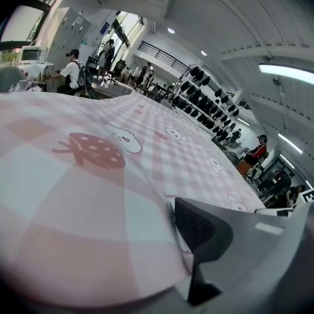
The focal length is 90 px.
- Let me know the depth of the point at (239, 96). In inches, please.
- 83.2 in.
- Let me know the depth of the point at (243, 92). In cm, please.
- Around 199.1 cm.
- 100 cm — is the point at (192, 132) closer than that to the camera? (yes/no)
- yes
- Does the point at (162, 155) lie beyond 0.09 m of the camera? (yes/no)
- yes
